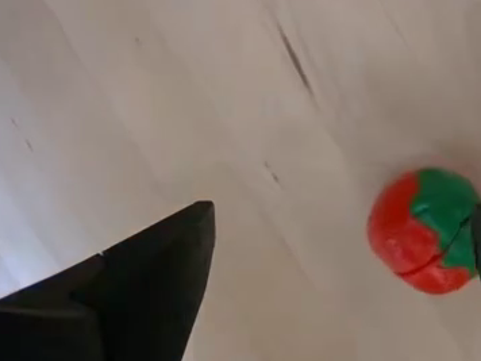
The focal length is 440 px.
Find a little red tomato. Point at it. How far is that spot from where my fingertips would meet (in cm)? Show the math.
Where the fingertips would meet: pixel (345, 225), depth: about 11.0 cm
Little red tomato: pixel (422, 233), depth: about 14.4 cm
Forward = object depth - fingertip depth = 14.4 - 11.0 = 3.4 cm
Right of the fingertips: about 2.9 cm
Down from the fingertips: about 0.9 cm
Distance = sqrt(forward^2 + right^2 + down^2) = sqrt(3.4^2 + 2.9^2 + 0.9^2) = 4.6 cm
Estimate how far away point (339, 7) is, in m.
0.17
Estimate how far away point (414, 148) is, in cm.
16.7
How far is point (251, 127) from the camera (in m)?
0.19
